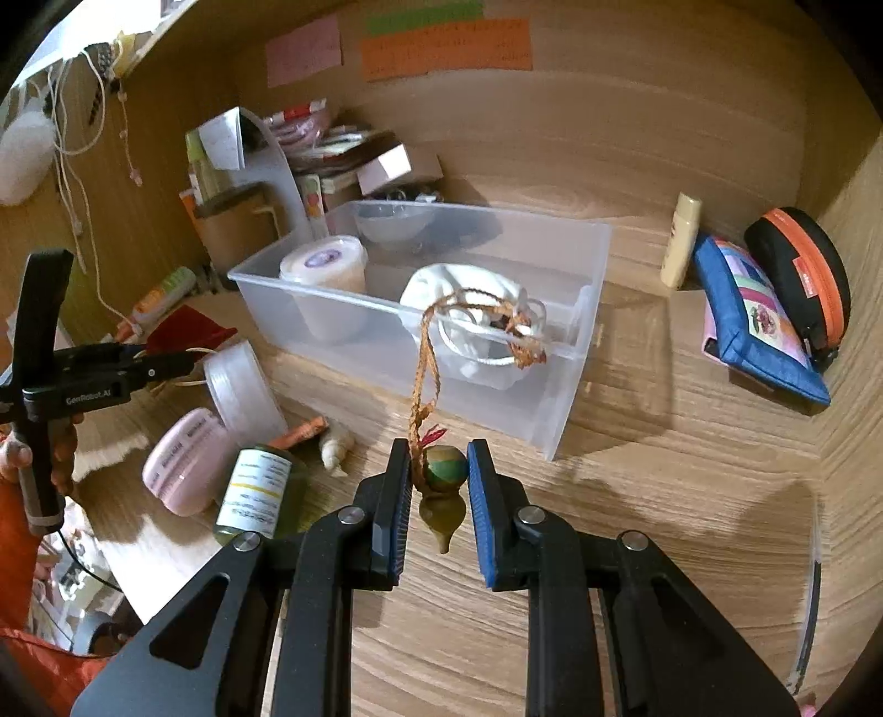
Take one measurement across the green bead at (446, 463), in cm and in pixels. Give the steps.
Real size ≈ 1.6 cm
Edges: (446, 445), (446, 492)
Size in the image = 492 − 445 = 47 px
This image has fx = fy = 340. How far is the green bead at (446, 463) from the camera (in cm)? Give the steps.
Distance from the camera = focal length × real size ÷ size in the image = 340 × 1.6 ÷ 47 = 11.6 cm
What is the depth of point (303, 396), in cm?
22.8
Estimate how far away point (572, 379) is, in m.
0.132
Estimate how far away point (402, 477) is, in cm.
9.5
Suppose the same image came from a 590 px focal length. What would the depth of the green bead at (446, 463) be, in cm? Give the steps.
Distance from the camera = focal length × real size ÷ size in the image = 590 × 1.6 ÷ 47 = 20.1 cm
